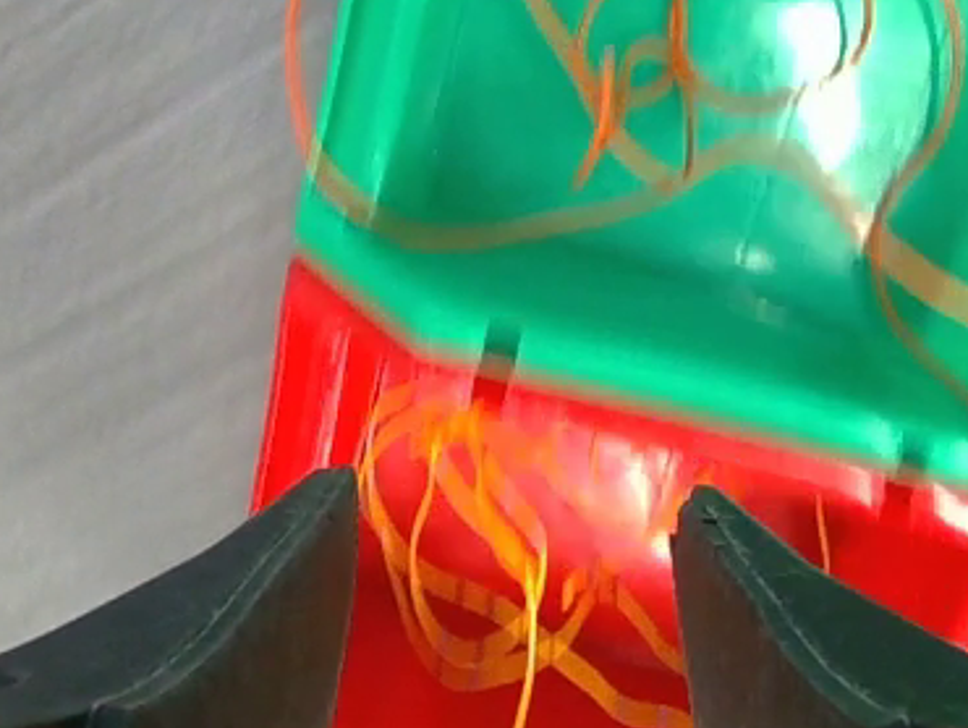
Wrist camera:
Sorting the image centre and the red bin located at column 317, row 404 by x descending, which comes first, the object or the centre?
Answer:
the centre
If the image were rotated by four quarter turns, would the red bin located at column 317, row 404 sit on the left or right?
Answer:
left
